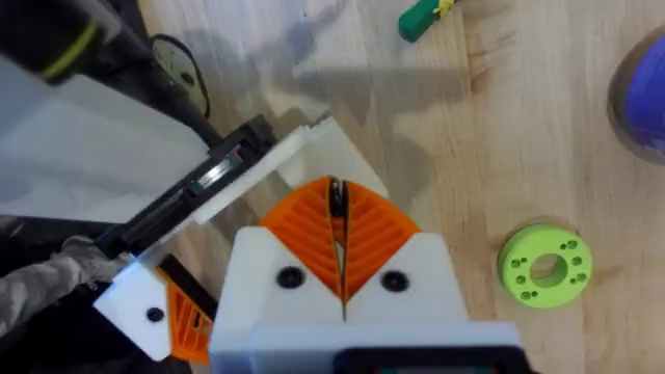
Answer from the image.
(1) Please work out how wide the lime-green disc at (541, 239) is.
A) 8.6 centimeters B) 15.5 centimeters
Solution: A
(2) Depth reading at the lime-green disc at (541, 239)?
A) 37.5 centimeters B) 21.5 centimeters
Solution: A
